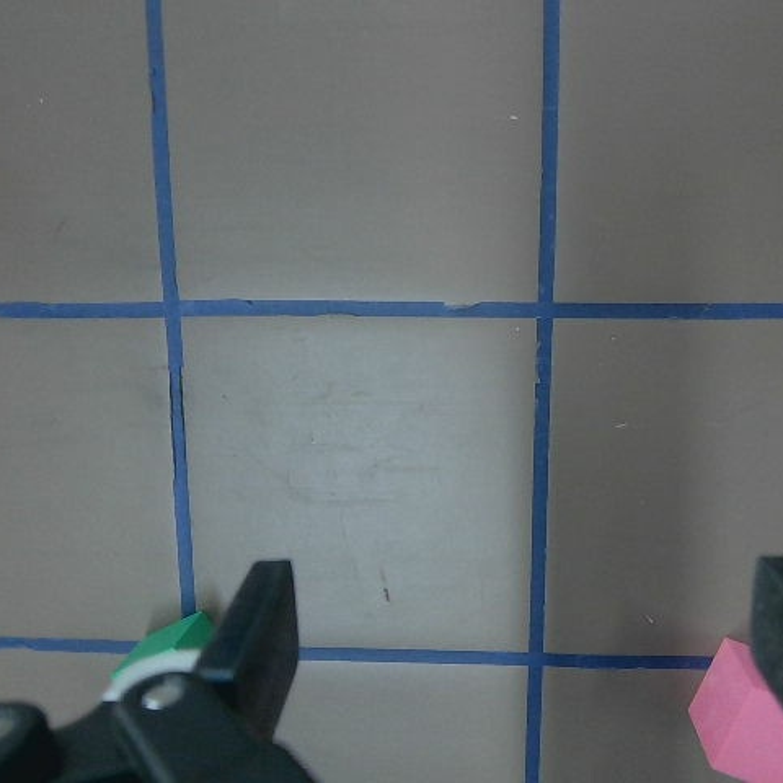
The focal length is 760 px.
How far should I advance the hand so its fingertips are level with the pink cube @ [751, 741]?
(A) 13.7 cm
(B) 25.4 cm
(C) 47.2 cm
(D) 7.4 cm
B
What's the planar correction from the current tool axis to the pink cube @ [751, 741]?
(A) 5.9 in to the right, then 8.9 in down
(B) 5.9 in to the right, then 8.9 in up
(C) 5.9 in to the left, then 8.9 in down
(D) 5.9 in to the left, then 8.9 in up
A
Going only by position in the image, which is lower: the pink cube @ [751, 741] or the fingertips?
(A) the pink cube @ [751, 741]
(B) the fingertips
A
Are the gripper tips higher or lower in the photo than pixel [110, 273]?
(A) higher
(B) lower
B
